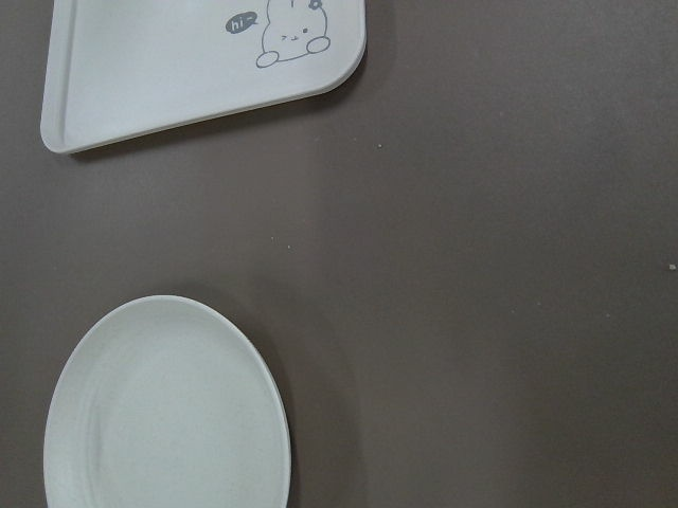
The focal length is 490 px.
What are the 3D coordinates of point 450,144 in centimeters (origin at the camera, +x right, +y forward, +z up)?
(6.6, 29.5, 6.5)

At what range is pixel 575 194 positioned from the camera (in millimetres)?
262

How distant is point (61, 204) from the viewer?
0.426 meters

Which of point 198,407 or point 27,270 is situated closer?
point 198,407

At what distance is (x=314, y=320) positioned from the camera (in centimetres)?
31.1

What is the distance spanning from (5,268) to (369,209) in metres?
0.350

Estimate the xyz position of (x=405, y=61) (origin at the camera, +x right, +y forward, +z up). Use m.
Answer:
(0.042, 0.317, 0.123)

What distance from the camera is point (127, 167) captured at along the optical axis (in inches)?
15.80

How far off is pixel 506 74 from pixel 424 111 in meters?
0.052

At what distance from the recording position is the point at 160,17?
41.4 centimetres

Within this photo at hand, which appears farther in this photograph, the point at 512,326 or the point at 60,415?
the point at 60,415

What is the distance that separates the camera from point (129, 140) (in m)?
0.406

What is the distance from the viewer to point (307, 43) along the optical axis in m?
0.347

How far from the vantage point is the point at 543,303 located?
0.260 m

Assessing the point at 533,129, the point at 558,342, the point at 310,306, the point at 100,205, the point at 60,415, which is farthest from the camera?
the point at 100,205

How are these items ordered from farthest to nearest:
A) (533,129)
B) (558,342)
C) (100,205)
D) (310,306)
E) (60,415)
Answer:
(100,205), (60,415), (310,306), (533,129), (558,342)

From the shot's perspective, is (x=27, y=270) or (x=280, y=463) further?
(x=27, y=270)

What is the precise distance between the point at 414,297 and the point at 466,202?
2.49 inches

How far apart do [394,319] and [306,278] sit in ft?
0.213

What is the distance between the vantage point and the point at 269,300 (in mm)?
327

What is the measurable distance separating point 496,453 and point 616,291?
10.4cm

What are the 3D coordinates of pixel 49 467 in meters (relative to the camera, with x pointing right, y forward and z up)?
(-0.205, 0.344, -0.152)

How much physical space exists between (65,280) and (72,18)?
0.252 metres
